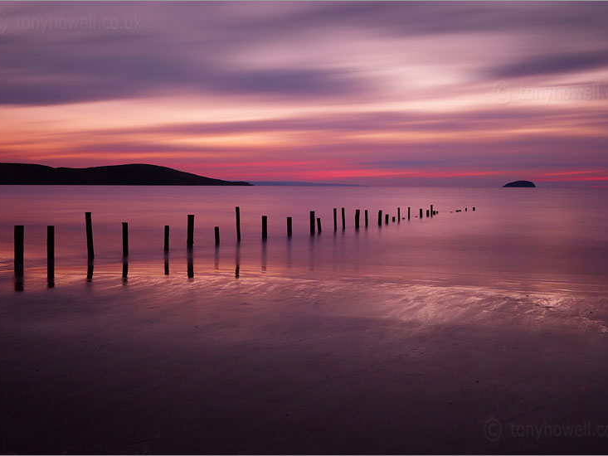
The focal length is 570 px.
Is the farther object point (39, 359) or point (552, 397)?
point (39, 359)

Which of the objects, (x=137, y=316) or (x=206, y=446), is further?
(x=137, y=316)

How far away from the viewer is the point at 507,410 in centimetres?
505

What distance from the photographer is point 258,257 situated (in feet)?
56.8

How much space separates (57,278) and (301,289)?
17.3ft

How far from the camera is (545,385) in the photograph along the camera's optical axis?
5.61 metres

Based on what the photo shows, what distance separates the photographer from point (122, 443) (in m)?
4.48

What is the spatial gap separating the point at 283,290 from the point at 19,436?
6.52 meters

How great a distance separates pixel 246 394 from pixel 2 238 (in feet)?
74.1

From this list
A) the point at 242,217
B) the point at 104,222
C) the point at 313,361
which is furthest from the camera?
the point at 242,217

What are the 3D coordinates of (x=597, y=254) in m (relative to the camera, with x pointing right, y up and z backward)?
(10.33, -0.95, -19.82)

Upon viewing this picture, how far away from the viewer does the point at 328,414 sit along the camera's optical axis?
4.97 meters

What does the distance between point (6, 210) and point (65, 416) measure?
5149cm

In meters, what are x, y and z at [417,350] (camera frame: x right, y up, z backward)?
(1.34, -1.44, -6.68)

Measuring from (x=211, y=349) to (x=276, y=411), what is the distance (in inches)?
76.4

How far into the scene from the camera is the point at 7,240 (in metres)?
23.6

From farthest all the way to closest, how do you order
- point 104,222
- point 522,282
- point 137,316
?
point 104,222 → point 522,282 → point 137,316

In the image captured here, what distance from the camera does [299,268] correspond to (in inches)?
586

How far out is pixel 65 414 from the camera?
4.92 meters

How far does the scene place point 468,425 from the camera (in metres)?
4.79

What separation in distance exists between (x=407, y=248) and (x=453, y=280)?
327 inches

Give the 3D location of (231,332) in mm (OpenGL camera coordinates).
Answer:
(-953, -1377, -7540)

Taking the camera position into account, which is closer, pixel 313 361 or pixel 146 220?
pixel 313 361
